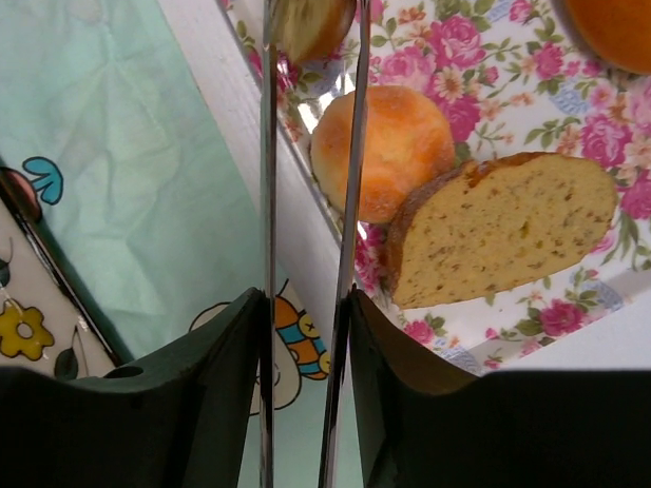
The surface at [136, 320] from the surface at [311, 264], distance?
Options: 10.1 centimetres | 6.3 centimetres
Answer:
10.1 centimetres
Range to the surface at [112, 36]?
Options: 20.6 centimetres | 76.6 centimetres | 39.7 centimetres | 10.7 centimetres
Answer:
20.6 centimetres
Can you tell if the surface at [146, 153] is more than 8.9 centimetres away from the camera?
Options: No | Yes
Answer:
Yes
Kindly provide the distance between the surface at [185, 106] and the surface at [576, 53].
Options: 42.9 centimetres | 20.7 centimetres
Answer:
20.7 centimetres
Give the depth of the surface at [576, 53] relative to the camera.
Options: 11.5 centimetres | 21.9 centimetres
Answer:
21.9 centimetres
Checking: how far is the surface at [596, 231] from my camera right now?
Options: 20.3 centimetres | 10.1 centimetres
Answer:
20.3 centimetres
